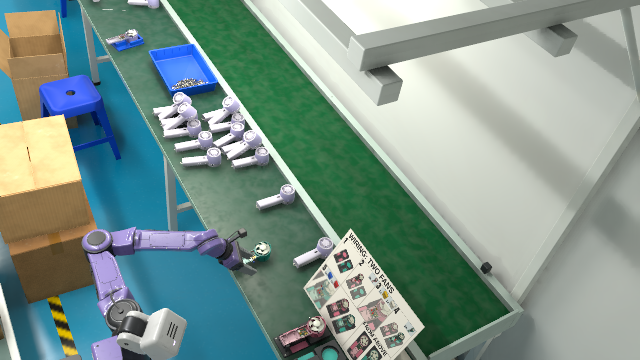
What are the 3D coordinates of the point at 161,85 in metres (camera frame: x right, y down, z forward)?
(-0.755, -0.450, 2.865)

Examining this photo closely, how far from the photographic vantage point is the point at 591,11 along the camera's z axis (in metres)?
1.119

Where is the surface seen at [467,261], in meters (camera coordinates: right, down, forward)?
(0.579, 0.320, 2.360)

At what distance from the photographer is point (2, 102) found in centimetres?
372.8

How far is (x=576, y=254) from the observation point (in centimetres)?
200.2

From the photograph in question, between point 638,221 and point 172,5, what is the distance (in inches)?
103.58

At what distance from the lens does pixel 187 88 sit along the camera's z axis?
278.1 cm

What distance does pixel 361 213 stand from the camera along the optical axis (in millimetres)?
2461

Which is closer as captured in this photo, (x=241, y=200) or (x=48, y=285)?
(x=241, y=200)

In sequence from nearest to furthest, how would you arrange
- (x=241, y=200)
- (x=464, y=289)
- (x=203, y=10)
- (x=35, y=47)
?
(x=464, y=289) → (x=241, y=200) → (x=203, y=10) → (x=35, y=47)

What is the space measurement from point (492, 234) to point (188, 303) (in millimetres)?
1481

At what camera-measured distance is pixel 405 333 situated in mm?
1850

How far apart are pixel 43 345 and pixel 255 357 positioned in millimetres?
938

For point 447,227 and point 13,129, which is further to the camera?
point 13,129

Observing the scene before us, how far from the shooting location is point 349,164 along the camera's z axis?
2657mm

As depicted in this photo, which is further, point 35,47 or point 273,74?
point 35,47

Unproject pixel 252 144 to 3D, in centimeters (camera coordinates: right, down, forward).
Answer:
(-28.4, -15.0, 253.3)

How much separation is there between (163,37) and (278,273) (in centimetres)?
159.1

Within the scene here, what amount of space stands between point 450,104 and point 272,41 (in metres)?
1.283

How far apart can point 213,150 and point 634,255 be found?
5.245 feet

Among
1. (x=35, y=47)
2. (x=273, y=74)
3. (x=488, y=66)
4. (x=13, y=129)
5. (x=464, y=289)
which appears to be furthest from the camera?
(x=35, y=47)

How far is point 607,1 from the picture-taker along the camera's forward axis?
3.689ft

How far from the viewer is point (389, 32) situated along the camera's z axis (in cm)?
91.6
